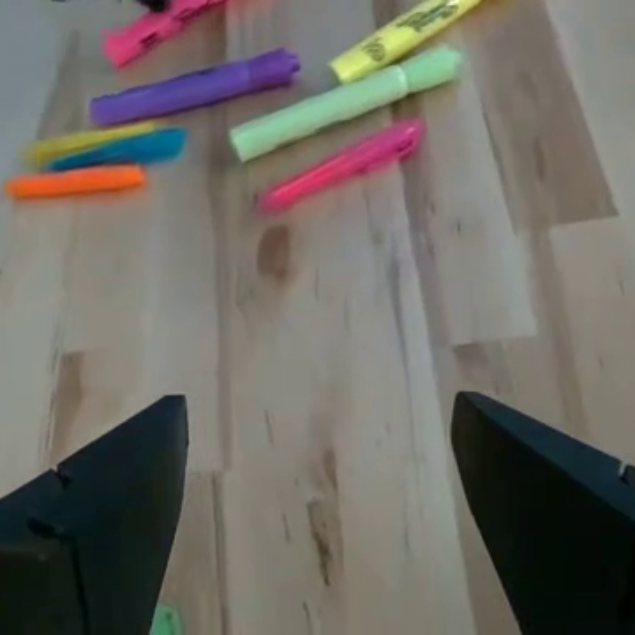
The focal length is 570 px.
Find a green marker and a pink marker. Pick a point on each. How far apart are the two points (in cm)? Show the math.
Green marker: pixel (284, 126), depth ~ 28.9 cm
Pink marker: pixel (394, 141), depth ~ 27.8 cm
Difference across the image ~ 5.4 cm
Depth difference = 28.9 - 27.8 = 1.1 cm
Distance = sqrt(difference across the image**2 + depth difference**2) = sqrt(5.4**2 + 1.1**2) = 5.5 cm
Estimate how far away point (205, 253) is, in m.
0.287
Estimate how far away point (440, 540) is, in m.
0.211
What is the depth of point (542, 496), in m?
0.076
